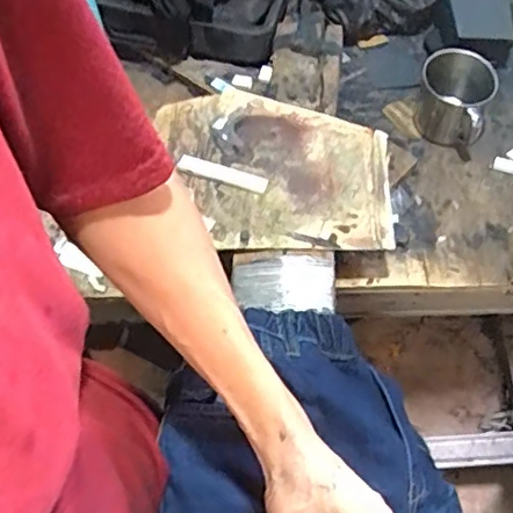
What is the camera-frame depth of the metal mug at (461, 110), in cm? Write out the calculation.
Edges: (471, 51), (436, 145)
True size across the view ≈ 11.4 cm
Size in the image = sqrt((471 - 436)^2 + (145 - 51)^2) = 100 px
Focal length ≈ 650 px
Depth = focal length * true size / size in the image = 650 * 11.4 / 100 = 74.1 cm
